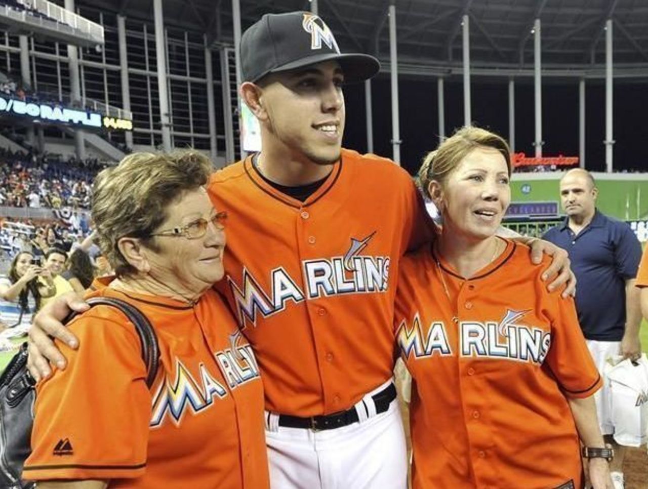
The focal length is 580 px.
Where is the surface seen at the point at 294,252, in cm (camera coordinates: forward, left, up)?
(194, 10, -3)

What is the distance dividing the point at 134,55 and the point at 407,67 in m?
16.0

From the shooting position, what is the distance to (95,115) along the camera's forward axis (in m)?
23.0

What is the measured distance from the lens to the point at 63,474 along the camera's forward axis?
1312 millimetres

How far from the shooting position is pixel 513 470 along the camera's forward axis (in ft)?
6.40

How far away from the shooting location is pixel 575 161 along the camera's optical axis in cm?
3247

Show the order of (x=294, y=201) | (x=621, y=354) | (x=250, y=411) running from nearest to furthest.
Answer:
(x=250, y=411) < (x=294, y=201) < (x=621, y=354)

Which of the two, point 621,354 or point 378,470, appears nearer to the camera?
point 378,470

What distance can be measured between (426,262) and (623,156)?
130ft

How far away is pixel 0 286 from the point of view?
6840mm

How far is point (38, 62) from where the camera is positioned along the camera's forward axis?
944 inches

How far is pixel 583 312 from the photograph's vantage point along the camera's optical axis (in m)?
4.44

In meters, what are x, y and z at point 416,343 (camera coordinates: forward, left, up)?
(2.00, -0.32, -0.34)

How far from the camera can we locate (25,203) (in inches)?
702

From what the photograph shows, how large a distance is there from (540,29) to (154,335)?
3774 centimetres

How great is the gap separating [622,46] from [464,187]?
40.1 m

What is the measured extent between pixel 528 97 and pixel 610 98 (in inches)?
245

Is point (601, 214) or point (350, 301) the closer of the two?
point (350, 301)

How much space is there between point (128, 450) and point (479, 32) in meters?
36.8

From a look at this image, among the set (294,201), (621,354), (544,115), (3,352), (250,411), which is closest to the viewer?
(250,411)

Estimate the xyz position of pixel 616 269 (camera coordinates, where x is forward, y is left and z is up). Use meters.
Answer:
(4.39, -2.22, -0.19)

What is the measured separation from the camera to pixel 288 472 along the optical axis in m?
2.00

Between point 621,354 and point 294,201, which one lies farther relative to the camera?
point 621,354
